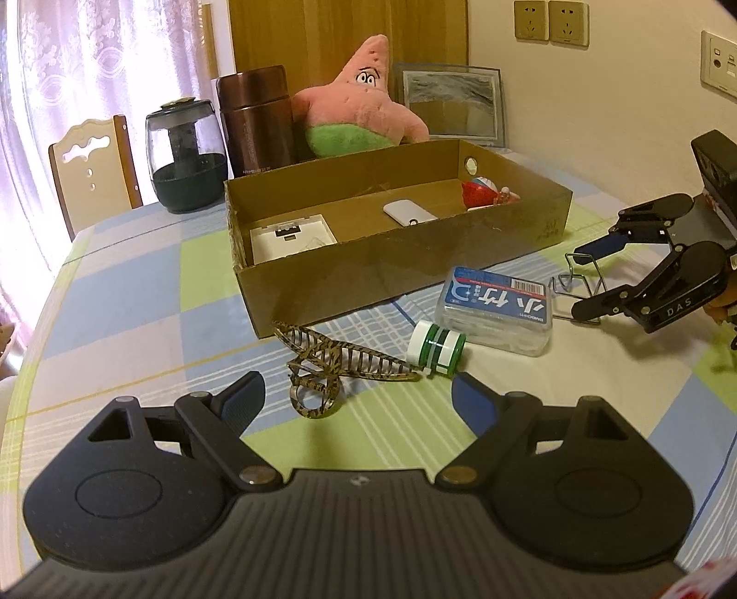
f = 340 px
Looking at this photo, is the point at (x=271, y=445) farther from the camera than the point at (x=104, y=341)?
A. No
B. Yes
Answer:
A. No
How far away does the point at (x=644, y=300) sit from the point where this was shot?
A. 58.7 centimeters
B. 105.9 centimeters
C. 18.0 centimeters
D. 32.5 centimeters
Answer:
C. 18.0 centimeters
is the point at (x=229, y=345) closer than 40 centimeters to the camera
A. Yes
B. No
Answer:
A. Yes
Is it the point at (x=203, y=192) or the point at (x=119, y=71) that's closer to the camera?
A. the point at (x=203, y=192)
B. the point at (x=119, y=71)
Answer:
A. the point at (x=203, y=192)
What depth would a depth sensor at the camera report for the point at (x=347, y=145)?
A. 35.1 centimeters
B. 50.5 centimeters
Answer:
B. 50.5 centimeters
